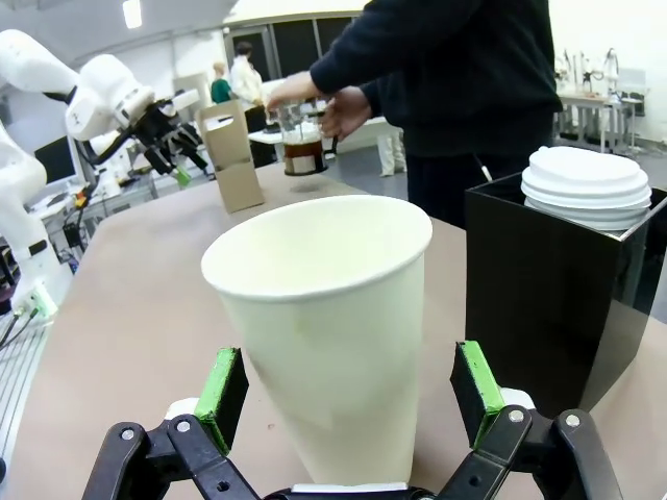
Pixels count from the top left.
What distance separates the spot at (602,363) from the camera (cm)? Format: JSON
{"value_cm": 18.3}

Please tell me the depth of the spot at (99,93) as seen from the camera. Use cm. Format: JSON
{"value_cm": 60.6}

How far off is the spot at (598,67) from whoever took this picture (cm)? Format: JSON
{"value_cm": 388.3}

The spot at (430,158): more than 100 centimetres from the lens or not? Format: JSON
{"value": false}

What is the direct line distance between the spot at (323,43) and the spot at (99,93) (cm)? Format: JSON
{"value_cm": 679.6}

